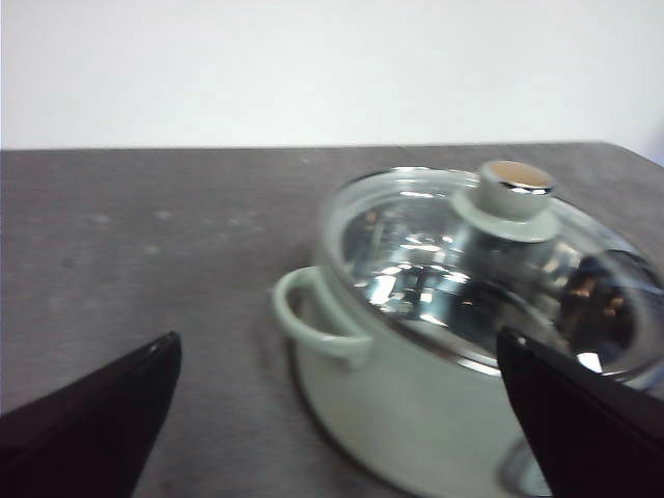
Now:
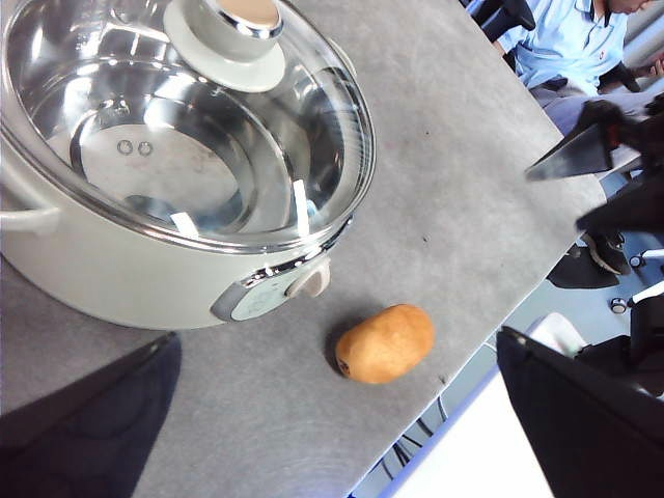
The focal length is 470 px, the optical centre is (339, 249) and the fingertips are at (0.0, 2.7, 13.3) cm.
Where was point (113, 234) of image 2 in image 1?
[414, 362]
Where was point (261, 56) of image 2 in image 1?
[535, 214]
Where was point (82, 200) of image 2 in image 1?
[394, 326]
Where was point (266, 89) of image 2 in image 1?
[539, 240]
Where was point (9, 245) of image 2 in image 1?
[319, 390]
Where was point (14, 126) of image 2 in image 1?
[344, 274]
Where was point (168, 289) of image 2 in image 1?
[457, 435]
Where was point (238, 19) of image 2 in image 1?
[515, 184]
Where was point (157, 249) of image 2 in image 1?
[452, 378]
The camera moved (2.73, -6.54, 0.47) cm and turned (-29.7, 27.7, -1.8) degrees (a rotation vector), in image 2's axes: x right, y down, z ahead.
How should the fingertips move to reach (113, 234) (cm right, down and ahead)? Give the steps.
Same point in image 1: (414, 362)
Lens distortion: small
With the camera's turn undone = (414, 362) rotated by (29.7, -27.7, 1.8) degrees = (175, 105)
Parallax in y = 105 - 234 = -129 px
Pixels from centre = 105 - 249 = -144 px
Depth = (focal length · move down - pixels from centre · move ahead) / parallax = (470 · (-6.54) - (-144) · 0.47) / (-129) = (-3073.8 - (-67.68)) / (-129) = -3006.12 / (-129) = 23.3 cm
Right of the camera = (x - centre x) · depth / focal length = (113 - 339) · 23.3 / 470 = -11.2 cm
Down from the camera = (y - centre y) · depth / focal length = (234 - 249) · 23.3 / 470 = -0.7 cm
Offset = (right, down, depth) - fingertips = (-11.2, -0.7, 23.3) - (0.0, 2.7, 13.3) = (-11.2, -3.4, 10.0) cm
Between the fingers? no
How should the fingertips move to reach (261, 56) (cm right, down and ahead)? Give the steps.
Same point in image 1: (535, 214)
Lens distortion: small
With the camera's turn undone = (535, 214) rotated by (29.7, -27.7, 1.8) degrees = (311, -53)
Parallax in y = -53 - 56 = -109 px
Pixels from centre = -53 - 249 = -302 px
Depth = (focal length · move down - pixels from centre · move ahead) / parallax = (470 · (-6.54) - (-302) · 0.47) / (-109) = (-3073.8 - (-141.94)) / (-109) = -2931.86 / (-109) = 26.9 cm
Right of the camera = (x - centre x) · depth / focal length = (261 - 339) · 26.9 / 470 = -4.5 cm
Down from the camera = (y - centre y) · depth / focal length = (56 - 249) · 26.9 / 470 = -11.0 cm
Offset = (right, down, depth) - fingertips = (-4.5, -11.0, 26.9) - (0.0, 2.7, 13.3) = (-4.5, -13.7, 13.6) cm
Between the fingers? no
